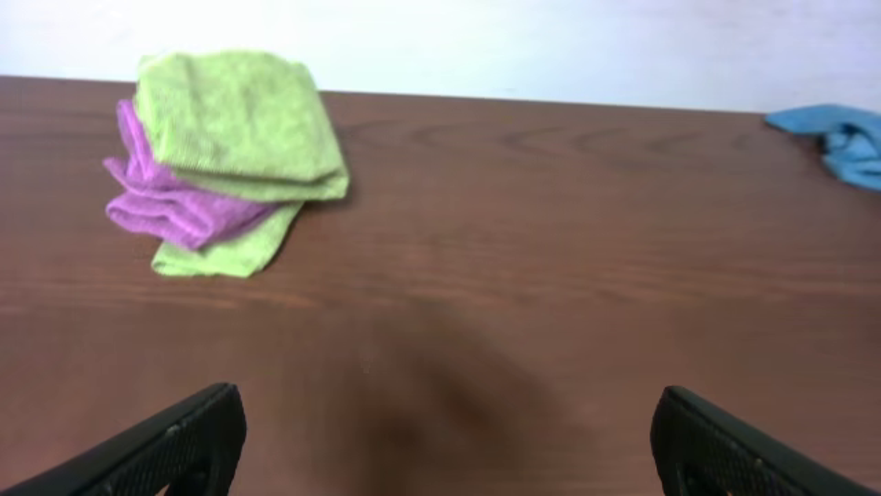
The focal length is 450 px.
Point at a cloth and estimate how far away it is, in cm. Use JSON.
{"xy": [230, 109], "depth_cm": 35.3}
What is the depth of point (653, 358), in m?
0.366
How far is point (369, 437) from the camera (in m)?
0.300
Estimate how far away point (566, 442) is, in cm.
31.2
